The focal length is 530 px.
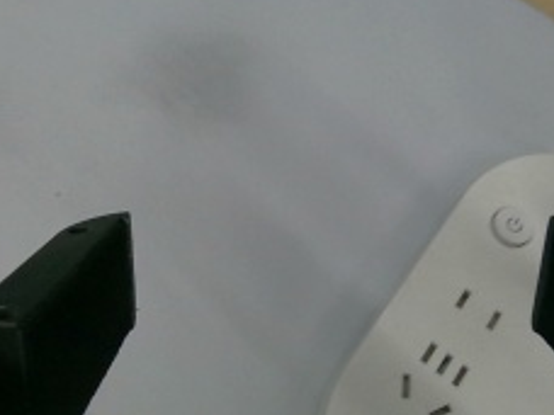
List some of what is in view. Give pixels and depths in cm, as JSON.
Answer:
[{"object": "white power strip", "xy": [494, 372], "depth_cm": 18.0}]

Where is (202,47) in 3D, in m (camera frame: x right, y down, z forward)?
(-0.037, -0.082, 0.267)

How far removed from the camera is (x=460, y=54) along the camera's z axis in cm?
26.9

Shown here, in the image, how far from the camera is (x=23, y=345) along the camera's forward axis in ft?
0.215

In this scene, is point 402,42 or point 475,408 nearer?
point 475,408

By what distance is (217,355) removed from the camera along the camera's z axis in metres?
0.210

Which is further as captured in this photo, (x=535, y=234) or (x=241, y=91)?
(x=241, y=91)

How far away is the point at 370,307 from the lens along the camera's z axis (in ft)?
0.715

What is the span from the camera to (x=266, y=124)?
9.86 inches

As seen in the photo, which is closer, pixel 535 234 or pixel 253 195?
pixel 535 234

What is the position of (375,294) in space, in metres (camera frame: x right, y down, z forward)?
(0.041, 0.036, 0.220)

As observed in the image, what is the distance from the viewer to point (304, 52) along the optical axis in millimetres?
267

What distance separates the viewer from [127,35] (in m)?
0.269

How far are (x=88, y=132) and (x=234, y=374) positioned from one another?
0.426 feet

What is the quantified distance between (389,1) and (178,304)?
19.3 cm

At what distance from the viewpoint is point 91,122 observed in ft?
0.816

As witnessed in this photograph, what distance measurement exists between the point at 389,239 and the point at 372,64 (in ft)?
0.307

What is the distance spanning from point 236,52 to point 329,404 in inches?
6.86
